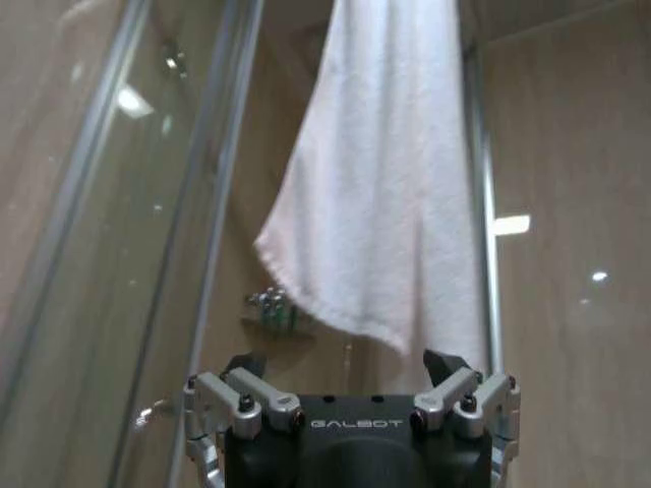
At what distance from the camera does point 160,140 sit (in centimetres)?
94.5

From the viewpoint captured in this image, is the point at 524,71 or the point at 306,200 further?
the point at 524,71

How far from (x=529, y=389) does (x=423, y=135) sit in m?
0.823

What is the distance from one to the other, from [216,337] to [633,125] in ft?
4.949

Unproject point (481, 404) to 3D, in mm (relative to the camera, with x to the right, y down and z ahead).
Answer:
(59, 45, 128)

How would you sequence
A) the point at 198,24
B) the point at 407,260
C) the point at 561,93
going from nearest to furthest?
the point at 407,260 → the point at 198,24 → the point at 561,93

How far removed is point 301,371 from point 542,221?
3.313 feet

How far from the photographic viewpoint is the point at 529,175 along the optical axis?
1.191 meters

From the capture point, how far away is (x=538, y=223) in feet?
3.692

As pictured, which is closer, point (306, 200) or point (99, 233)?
point (306, 200)

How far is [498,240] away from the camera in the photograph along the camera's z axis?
1166mm

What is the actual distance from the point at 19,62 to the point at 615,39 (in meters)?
1.811

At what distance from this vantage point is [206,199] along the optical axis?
0.588 meters

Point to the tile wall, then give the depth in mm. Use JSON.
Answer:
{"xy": [569, 255], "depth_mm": 1055}

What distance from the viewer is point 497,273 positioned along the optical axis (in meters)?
1.119

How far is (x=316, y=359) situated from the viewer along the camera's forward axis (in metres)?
1.405

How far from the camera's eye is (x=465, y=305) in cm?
37.4

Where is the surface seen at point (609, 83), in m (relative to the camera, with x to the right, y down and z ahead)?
(0.996, -0.440, 1.170)
